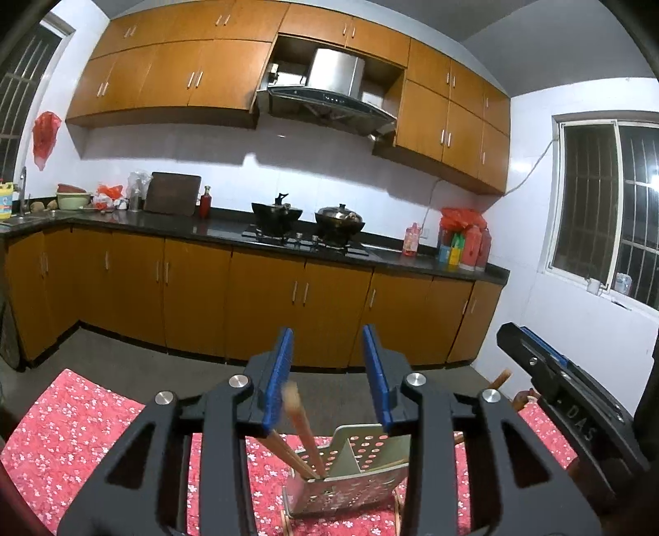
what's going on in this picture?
it's a kitchen with brown cabinets, a dark counter and two pots on a stove, seen past black and blue gripper parts hovering over a red patterned surface with a basket on it.
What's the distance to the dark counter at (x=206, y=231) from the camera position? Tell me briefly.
Its depth is about 1.25 meters.
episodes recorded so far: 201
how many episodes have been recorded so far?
201 episodes
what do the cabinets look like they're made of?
they look like wood or a wood-look board.
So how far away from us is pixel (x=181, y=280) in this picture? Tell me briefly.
1.18 meters or so.
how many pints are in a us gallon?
8 pints
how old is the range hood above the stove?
i can't tell its age from a photo.
